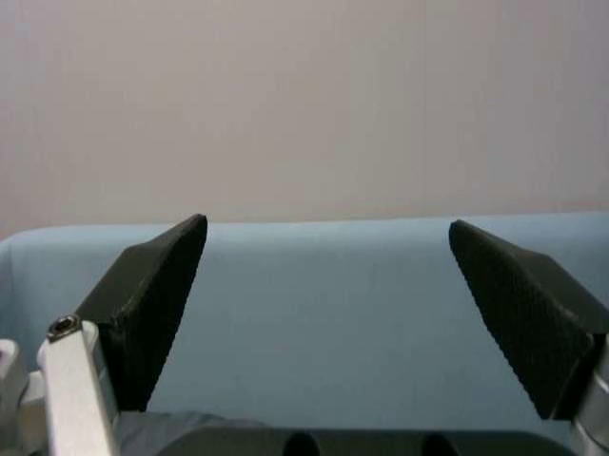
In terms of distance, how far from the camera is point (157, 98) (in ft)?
1.842

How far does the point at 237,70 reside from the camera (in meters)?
0.511

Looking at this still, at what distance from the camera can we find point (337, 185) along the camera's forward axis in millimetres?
509

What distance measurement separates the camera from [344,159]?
0.487 meters

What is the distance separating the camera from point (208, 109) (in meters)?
0.519

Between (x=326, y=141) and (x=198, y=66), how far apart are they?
24.9 cm

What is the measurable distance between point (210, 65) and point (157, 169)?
0.174m

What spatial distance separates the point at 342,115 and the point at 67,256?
0.479m

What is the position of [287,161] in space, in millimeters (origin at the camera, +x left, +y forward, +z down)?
(24, 502, -84)

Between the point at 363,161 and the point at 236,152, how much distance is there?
0.209 meters

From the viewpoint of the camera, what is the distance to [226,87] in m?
0.511

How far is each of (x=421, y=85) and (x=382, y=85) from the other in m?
0.063

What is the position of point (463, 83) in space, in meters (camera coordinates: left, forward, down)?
(-0.254, 0.481, -0.173)

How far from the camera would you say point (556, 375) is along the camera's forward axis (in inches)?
3.10

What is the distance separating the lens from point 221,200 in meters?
0.530

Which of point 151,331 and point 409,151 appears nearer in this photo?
point 151,331

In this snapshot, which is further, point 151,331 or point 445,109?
point 445,109

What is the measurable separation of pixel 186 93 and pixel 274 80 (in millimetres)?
162

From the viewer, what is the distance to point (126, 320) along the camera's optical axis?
0.076m

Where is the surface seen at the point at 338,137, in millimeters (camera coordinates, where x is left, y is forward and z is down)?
(-56, 482, -109)
